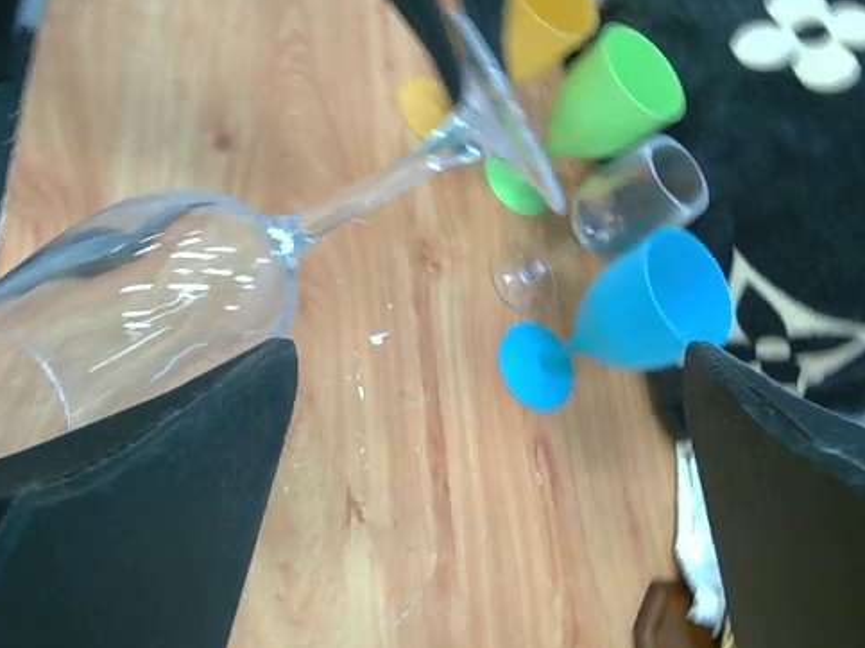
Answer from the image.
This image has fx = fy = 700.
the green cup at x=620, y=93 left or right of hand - right
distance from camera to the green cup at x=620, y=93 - 50.3 centimetres
